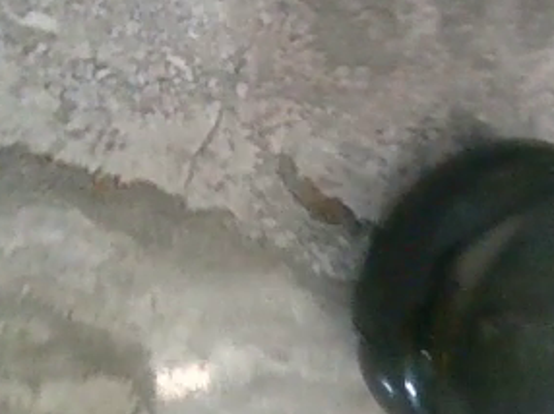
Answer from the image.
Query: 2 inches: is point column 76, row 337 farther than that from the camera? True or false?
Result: true
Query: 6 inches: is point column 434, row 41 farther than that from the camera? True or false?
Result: false
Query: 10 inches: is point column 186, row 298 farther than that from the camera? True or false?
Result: false
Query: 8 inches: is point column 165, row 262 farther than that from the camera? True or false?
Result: false
